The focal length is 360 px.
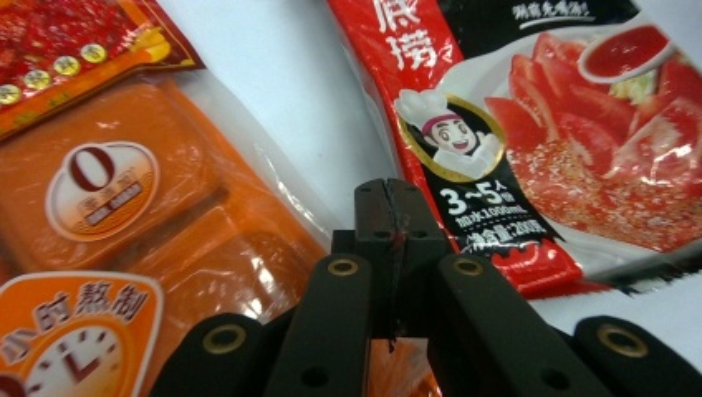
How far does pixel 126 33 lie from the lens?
0.156m

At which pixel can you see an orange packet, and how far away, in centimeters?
[125, 189], 11.3 centimeters

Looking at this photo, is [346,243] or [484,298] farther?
[346,243]

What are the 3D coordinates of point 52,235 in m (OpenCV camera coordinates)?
(-0.090, 0.011, 0.107)

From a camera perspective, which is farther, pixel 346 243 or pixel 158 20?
pixel 158 20

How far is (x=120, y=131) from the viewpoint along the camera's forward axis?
12.3cm

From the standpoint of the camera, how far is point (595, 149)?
128mm

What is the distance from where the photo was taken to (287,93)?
162 millimetres

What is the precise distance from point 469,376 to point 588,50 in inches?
6.02

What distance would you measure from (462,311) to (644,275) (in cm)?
7.9

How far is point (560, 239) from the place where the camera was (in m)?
0.104

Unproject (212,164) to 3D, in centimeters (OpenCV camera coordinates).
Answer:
(-4.8, -1.2, 12.3)

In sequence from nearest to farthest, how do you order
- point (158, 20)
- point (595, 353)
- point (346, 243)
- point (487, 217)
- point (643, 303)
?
point (595, 353) → point (346, 243) → point (487, 217) → point (643, 303) → point (158, 20)

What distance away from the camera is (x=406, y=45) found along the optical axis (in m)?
0.140

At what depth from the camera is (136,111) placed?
128mm

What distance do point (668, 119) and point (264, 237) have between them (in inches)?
5.94

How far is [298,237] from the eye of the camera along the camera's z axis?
11.9cm

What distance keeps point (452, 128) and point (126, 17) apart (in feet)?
0.492
